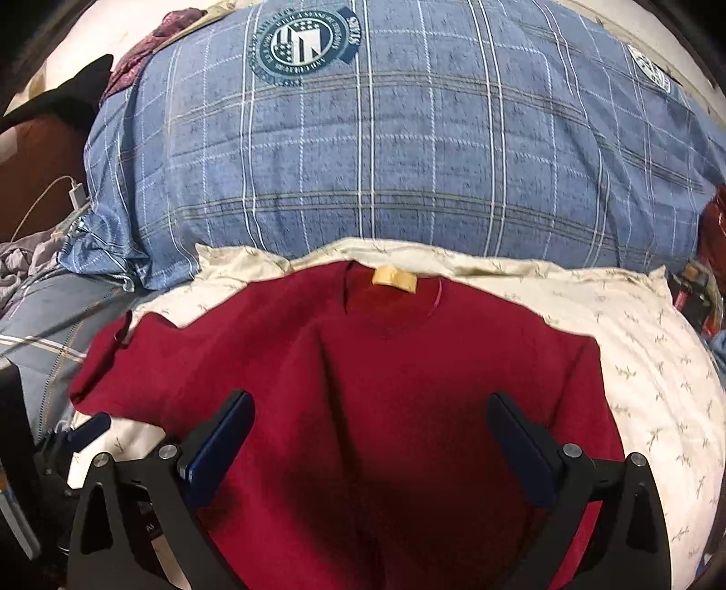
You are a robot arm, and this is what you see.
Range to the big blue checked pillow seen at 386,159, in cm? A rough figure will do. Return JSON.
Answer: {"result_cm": 30}
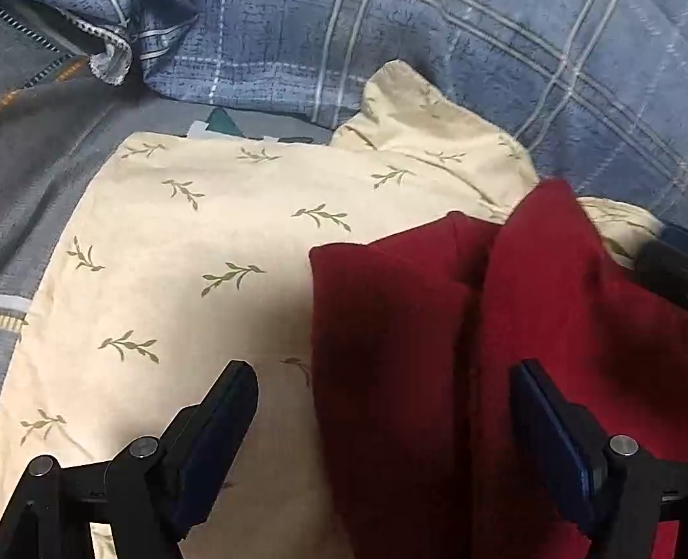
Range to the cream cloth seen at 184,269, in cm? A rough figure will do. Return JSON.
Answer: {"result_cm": 16}
